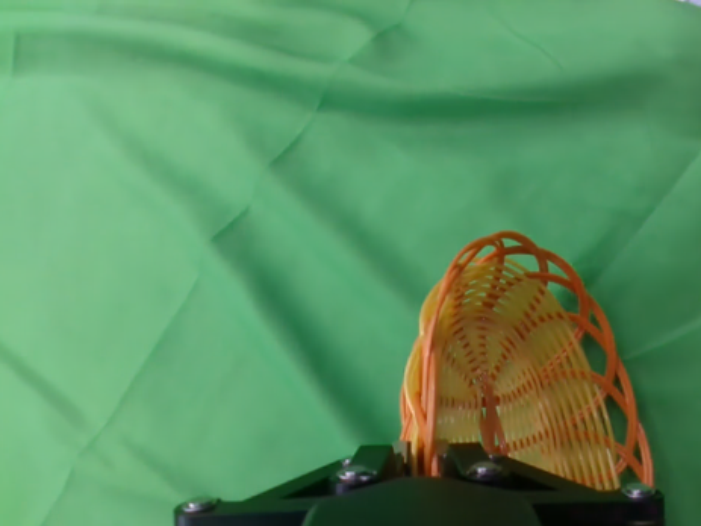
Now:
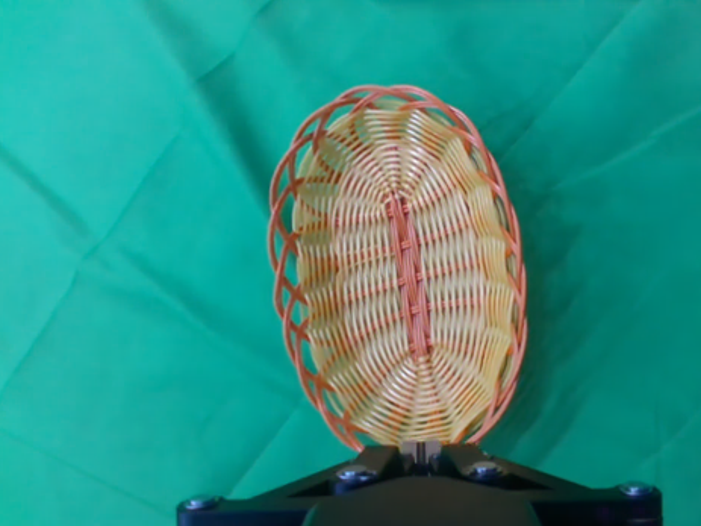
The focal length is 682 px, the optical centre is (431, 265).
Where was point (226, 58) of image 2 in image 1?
[239, 214]
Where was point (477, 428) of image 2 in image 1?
out of view
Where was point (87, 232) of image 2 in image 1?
[85, 415]
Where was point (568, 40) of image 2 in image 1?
[634, 183]
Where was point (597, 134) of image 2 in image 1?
[677, 289]
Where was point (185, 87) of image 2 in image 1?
[194, 248]
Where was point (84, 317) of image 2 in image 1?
[83, 514]
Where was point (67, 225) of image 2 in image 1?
[63, 407]
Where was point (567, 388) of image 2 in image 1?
out of view
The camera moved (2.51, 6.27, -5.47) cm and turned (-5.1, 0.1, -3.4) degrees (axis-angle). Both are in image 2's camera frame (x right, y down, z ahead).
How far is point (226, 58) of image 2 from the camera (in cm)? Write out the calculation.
In image 1: (239, 214)
Lens distortion: small
Without the rotation = (239, 214) rotated by (5.1, -0.1, 3.4) degrees = (241, 141)
Shift in y = 141 − 58 = 83 px
Pixels from centre = 141 − 265 = -124 px
Depth = (focal length × move down − pixels from centre × move ahead) / shift = (682 × 6.27 − (-124) × (-5.47)) / 83 = (4276.14 − 678.28) / 83 = 3597.86 / 83 = 43.3 cm
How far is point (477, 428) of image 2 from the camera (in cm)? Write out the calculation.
In image 1: out of view, so can't triangulate
Depth ≈ 38.4 cm
